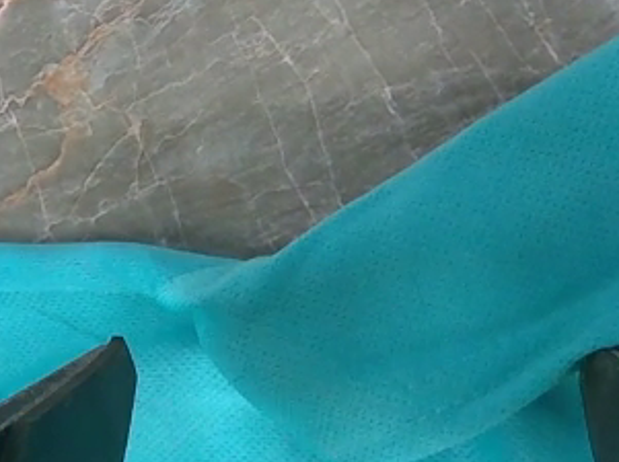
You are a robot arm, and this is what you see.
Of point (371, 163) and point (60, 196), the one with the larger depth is point (60, 196).
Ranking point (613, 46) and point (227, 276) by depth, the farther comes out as point (227, 276).
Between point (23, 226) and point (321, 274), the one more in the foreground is point (321, 274).
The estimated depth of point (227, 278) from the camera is 0.180 meters.
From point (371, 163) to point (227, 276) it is 0.041 meters.
